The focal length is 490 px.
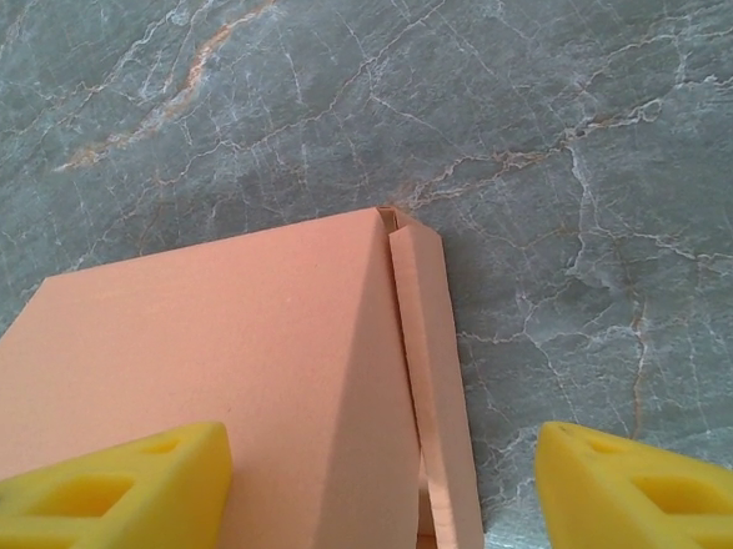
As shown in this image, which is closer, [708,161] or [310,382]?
[310,382]

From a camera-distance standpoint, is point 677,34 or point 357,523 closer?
point 357,523

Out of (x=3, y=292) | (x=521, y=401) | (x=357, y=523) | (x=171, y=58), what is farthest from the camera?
(x=3, y=292)

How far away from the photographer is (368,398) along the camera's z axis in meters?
0.11

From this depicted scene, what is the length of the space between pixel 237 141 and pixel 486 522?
0.553 feet

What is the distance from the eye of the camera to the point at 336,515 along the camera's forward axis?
90mm

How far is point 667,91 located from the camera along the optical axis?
13.6 cm

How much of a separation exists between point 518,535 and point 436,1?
0.18m

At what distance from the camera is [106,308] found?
15.9 cm

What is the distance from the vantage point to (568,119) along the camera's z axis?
0.484 ft

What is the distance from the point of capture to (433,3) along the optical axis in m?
0.17

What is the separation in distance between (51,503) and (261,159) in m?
0.15

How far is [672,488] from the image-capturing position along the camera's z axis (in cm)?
7.1

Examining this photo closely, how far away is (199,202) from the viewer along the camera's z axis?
8.22 inches

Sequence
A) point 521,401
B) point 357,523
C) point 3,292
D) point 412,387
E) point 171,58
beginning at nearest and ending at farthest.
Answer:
1. point 357,523
2. point 412,387
3. point 521,401
4. point 171,58
5. point 3,292

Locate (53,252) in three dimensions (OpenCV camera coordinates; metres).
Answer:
(-0.158, -0.011, 0.249)

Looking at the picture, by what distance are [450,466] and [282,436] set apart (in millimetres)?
55

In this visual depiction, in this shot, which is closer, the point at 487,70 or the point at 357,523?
the point at 357,523

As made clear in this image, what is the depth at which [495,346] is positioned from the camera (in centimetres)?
15.7

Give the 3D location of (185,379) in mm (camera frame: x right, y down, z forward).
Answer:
(-45, 26, 122)

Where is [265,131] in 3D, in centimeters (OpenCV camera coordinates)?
(-4.0, -5.7, 19.5)

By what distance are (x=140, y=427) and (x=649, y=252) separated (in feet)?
0.47

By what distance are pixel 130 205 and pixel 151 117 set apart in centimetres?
4.1
